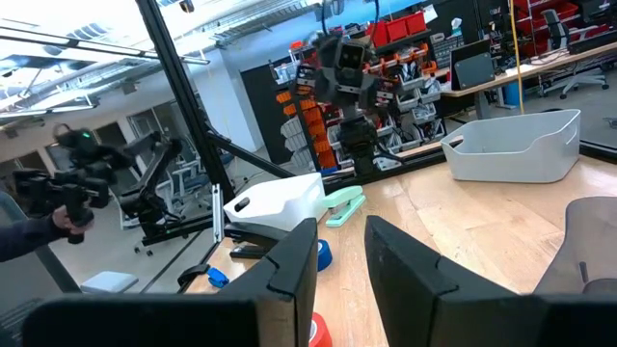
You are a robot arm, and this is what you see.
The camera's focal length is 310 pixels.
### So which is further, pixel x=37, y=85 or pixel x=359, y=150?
Pixel x=37, y=85 lies farther out.

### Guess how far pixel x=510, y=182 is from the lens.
Roughly 0.527 metres.

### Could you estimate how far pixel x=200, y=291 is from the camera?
Maybe 0.523 metres.

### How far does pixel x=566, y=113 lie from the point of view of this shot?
I'd estimate 0.531 metres.

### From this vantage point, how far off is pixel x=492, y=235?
It's about 0.410 metres away.

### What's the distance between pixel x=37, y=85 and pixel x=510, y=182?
My estimate is 5.729 metres.

